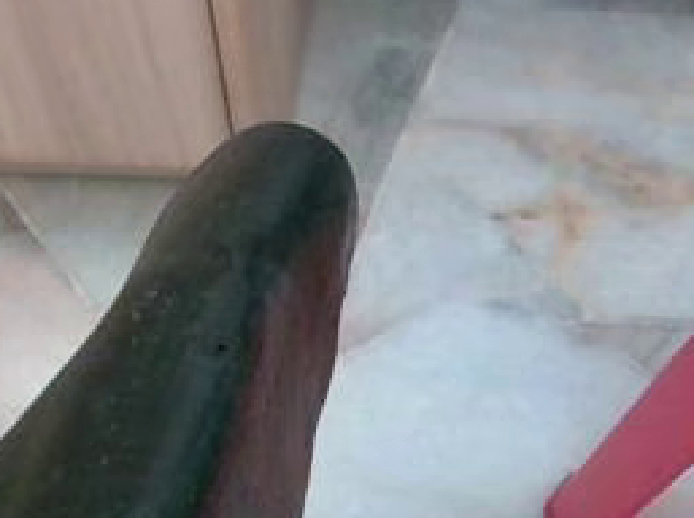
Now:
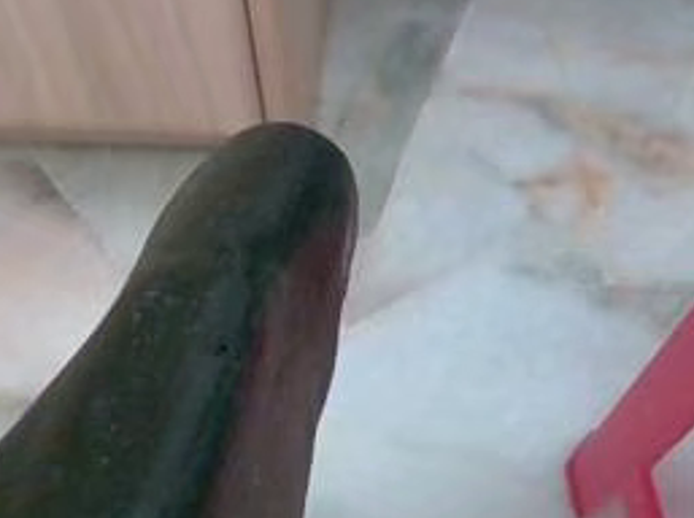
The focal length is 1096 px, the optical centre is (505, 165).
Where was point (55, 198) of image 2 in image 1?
[21, 231]
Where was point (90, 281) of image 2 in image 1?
[59, 318]
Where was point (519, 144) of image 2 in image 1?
[498, 175]
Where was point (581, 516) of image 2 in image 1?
out of view
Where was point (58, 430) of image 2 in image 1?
on the gripper
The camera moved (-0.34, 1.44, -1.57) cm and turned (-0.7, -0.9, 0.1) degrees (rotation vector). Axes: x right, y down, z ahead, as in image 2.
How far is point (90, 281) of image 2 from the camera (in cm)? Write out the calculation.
In image 1: (59, 318)
Lens distortion: small
Corrected for the turn = (59, 318) rotated by (0.7, 0.9, -0.1) degrees = (80, 304)
Disparity in y = 304 - 281 = 23 px
Pixels from centre = 304 - 165 = 139 px
Depth = (focal length × move down - pixels from centre × move ahead) / disparity = (1096 × 1.44 - 139 × (-1.57)) / 23 = (1578.24 - (-218.23)) / 23 = 1796.47 / 23 = 78.1 cm
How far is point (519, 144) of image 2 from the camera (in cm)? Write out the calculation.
In image 1: (498, 175)
Lens distortion: small
Corrected for the turn = (498, 175) rotated by (0.7, 0.9, -0.1) degrees = (515, 162)
Disparity in y = 162 - 144 = 18 px
Pixels from centre = 162 - 165 = -3 px
Depth = (focal length × move down - pixels from centre × move ahead) / disparity = (1096 × 1.44 - (-3) × (-1.57)) / 18 = (1578.24 - 4.71) / 18 = 1573.53 / 18 = 87.4 cm
